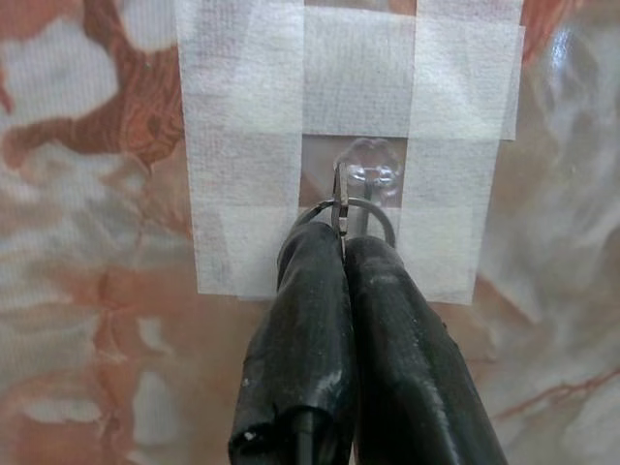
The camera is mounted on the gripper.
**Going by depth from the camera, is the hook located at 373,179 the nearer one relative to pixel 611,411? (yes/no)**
yes

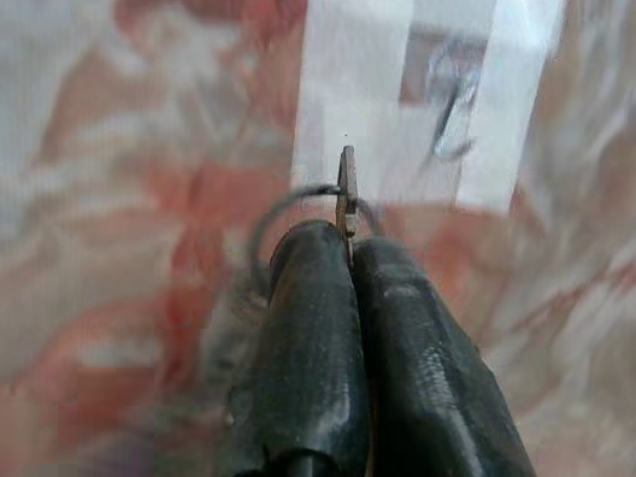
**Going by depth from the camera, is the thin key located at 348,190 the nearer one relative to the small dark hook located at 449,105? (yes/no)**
yes

